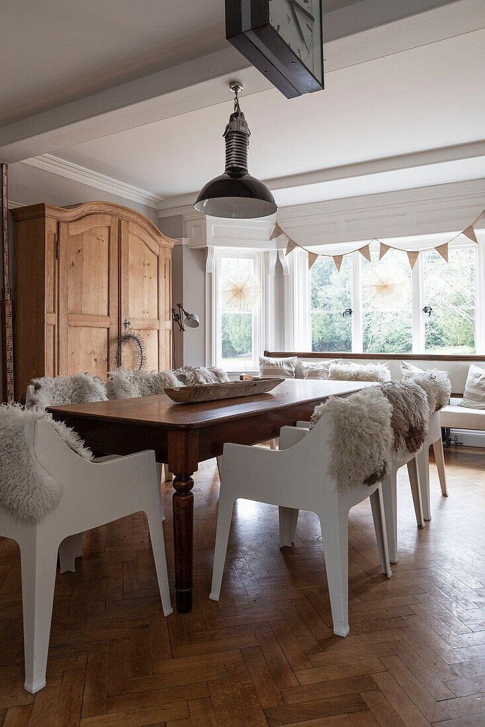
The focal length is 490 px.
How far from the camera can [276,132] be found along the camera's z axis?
12.7 ft

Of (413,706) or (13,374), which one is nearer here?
(413,706)

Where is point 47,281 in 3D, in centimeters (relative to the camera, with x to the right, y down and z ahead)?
(-147, -62, 371)

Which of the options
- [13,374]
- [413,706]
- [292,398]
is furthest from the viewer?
[13,374]

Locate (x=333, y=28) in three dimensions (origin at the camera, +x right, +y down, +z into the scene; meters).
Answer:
(0.45, -1.65, 2.42)

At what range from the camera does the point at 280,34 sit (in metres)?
1.29

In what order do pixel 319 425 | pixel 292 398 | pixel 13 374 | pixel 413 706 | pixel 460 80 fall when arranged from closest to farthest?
1. pixel 413 706
2. pixel 319 425
3. pixel 292 398
4. pixel 460 80
5. pixel 13 374

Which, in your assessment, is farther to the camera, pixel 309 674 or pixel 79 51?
pixel 79 51

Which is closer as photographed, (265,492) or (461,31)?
(265,492)

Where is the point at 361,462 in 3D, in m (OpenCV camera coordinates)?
(0.41, 0.34, 1.68)

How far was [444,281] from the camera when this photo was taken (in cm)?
525

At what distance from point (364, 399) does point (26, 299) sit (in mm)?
2992

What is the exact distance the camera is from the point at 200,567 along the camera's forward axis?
7.34 ft

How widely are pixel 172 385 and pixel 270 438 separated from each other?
41.1 inches

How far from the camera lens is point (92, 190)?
4.80 m

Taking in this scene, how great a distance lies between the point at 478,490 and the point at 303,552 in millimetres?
1659

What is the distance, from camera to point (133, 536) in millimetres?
2613

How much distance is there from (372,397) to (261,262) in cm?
429

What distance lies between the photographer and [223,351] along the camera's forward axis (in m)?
5.87

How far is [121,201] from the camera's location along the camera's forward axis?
521cm

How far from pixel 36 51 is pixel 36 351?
1963 millimetres

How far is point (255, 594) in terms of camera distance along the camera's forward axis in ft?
6.47

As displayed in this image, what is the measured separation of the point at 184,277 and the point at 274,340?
1.33 meters
